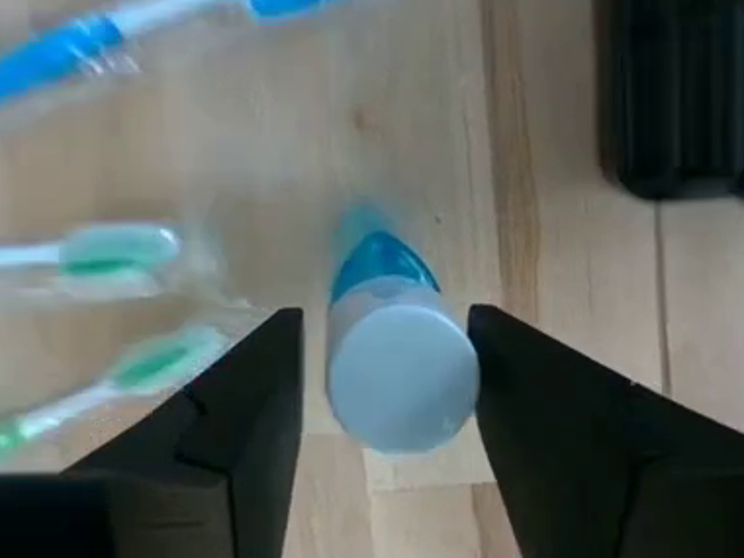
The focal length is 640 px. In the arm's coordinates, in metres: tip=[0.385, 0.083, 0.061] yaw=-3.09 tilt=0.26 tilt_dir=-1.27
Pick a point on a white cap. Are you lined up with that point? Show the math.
White cap: at (398, 372)
Where the gripper would land: (399, 339)
Offset right in the image ≈ -0.001 m
Offset up in the image ≈ 0.001 m
Image right, in the arm's axes = (cos(yaw), sin(yaw)) = (cos(-3.09), sin(-3.09)) = (-0.999, -0.052)
Image up, in the arm's axes = (-sin(yaw), cos(yaw)) = (0.052, -0.999)
Move = offset right · image right + offset up · image up = -0.001 · (-0.999, -0.052) + 0.001 · (0.052, -0.999) = (0.001, -0.001) m
Target = tip + move = (0.385, 0.083) + (0.001, -0.001) = (0.386, 0.082) m
Distance to move = √(0.001² + (-0.001)²) = 0.001 m
Lined up (within 0.02 m)? 0.001 < 0.02, so yes
